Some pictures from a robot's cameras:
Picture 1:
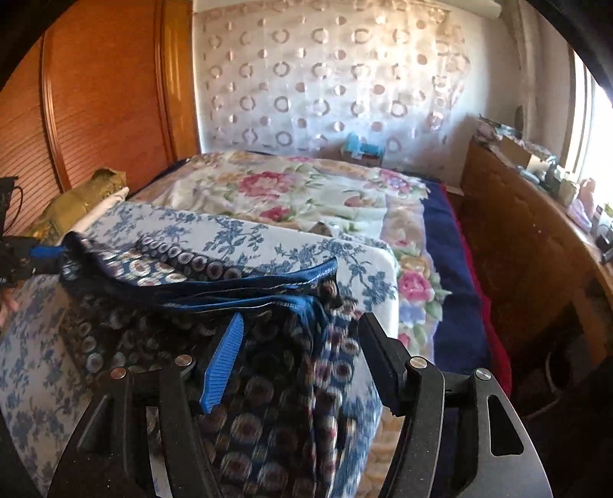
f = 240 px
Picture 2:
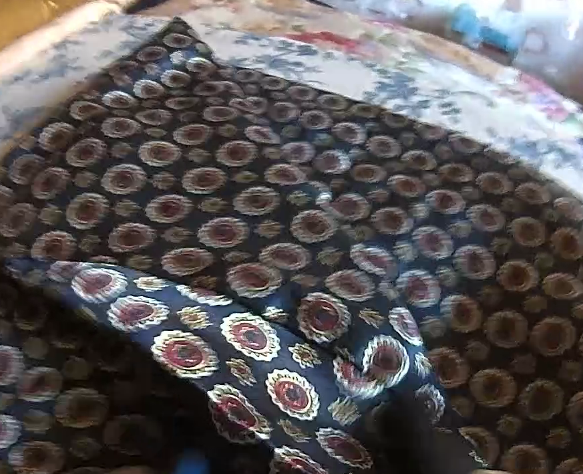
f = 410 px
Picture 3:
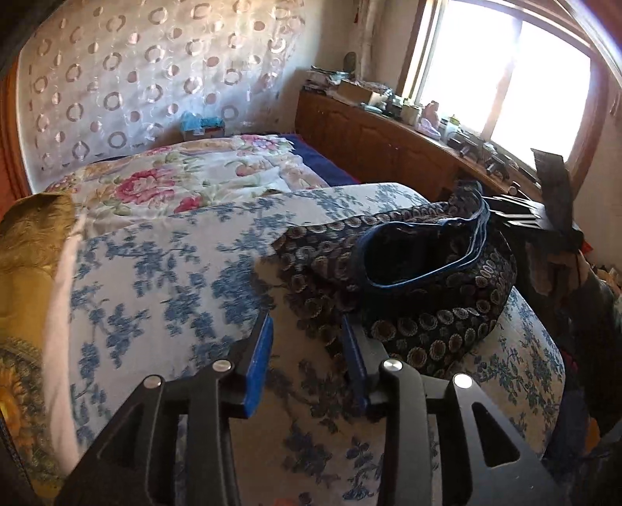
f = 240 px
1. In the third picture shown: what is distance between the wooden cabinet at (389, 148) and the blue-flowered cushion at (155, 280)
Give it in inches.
58.3 in
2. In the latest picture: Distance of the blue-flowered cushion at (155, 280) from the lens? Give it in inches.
7.0 in
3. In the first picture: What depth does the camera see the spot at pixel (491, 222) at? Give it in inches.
43.6 in
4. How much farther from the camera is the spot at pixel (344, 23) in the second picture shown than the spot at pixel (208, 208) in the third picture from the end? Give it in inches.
11.1 in
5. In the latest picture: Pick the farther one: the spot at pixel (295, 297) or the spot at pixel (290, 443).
The spot at pixel (295, 297)
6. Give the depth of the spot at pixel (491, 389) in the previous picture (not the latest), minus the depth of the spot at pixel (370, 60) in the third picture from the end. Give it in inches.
-44.8 in
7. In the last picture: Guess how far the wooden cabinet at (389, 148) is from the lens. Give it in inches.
51.7 in
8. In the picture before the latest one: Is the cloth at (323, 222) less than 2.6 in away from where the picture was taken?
Nope
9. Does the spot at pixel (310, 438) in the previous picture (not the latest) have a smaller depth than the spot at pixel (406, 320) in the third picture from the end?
Yep
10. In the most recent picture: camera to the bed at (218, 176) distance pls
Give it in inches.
33.8 in
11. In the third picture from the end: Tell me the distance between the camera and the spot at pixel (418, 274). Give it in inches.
24.0 in
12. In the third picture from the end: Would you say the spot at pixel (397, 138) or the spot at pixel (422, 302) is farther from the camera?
The spot at pixel (397, 138)
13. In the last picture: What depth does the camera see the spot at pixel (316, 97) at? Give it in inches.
64.7 in
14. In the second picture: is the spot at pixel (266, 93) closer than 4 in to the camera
Nope
